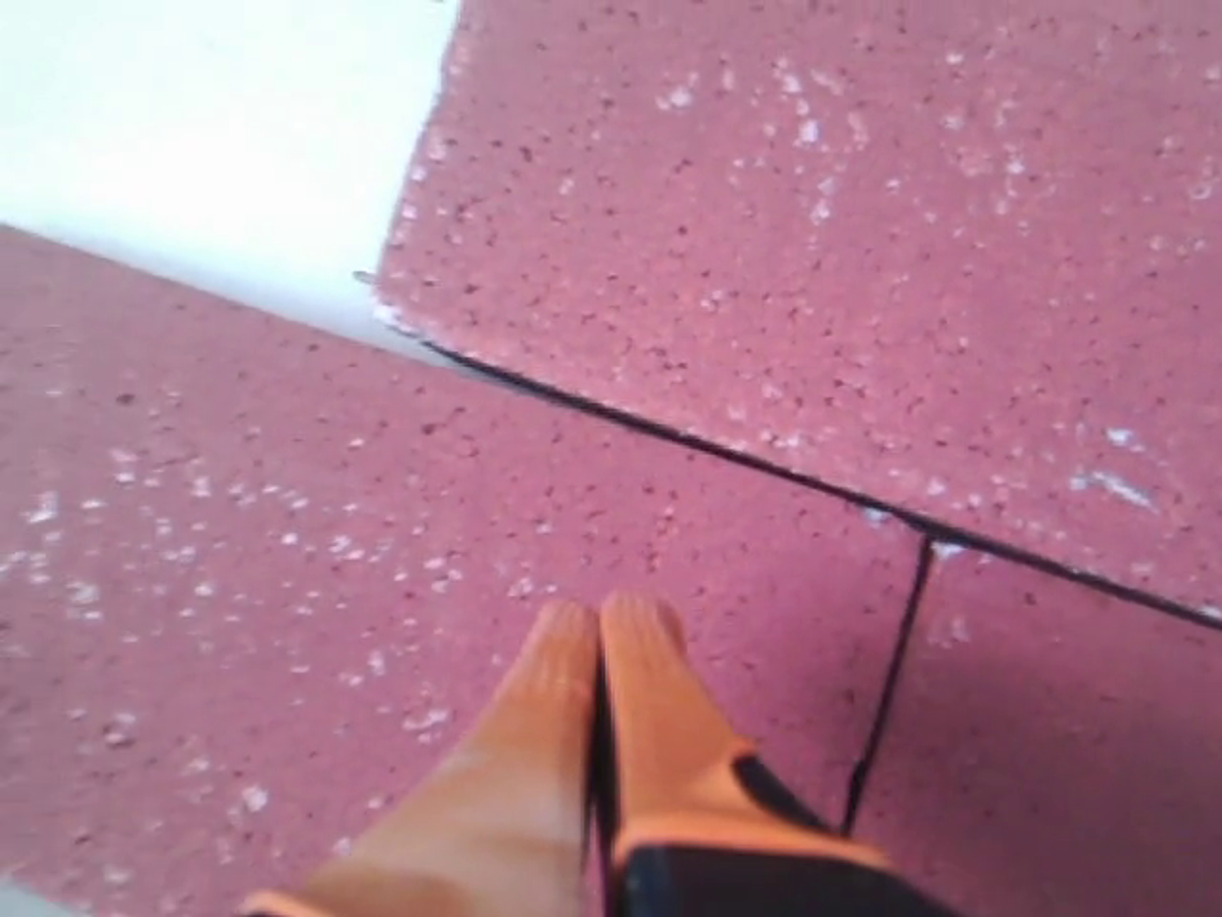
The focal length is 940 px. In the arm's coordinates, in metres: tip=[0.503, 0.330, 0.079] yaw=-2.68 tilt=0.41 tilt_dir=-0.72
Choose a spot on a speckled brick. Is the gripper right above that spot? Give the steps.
Speckled brick: pixel (888, 249)
Going straight down, the gripper lands at: (644, 603)
Gap right in the image ≈ 0.042 m
Gap up in the image ≈ 0.065 m
Image right, in the arm's axes = (cos(yaw), sin(yaw)) = (cos(-2.68), sin(-2.68)) = (-0.895, -0.445)
Image up, in the arm's axes = (-sin(yaw), cos(yaw)) = (0.445, -0.895)
Move = gap right * image right + gap up * image up = 0.042 * (-0.895, -0.445) + 0.065 * (0.445, -0.895) = (-0.009, -0.077) m
New position = tip + move = (0.503, 0.330) + (-0.009, -0.077) = (0.494, 0.253) m
Distance to move = sqrt((-0.009)^2 + (-0.077)^2) = 0.078 m
Lined up (within 0.02 m)? 0.078 >= 0.02, so no
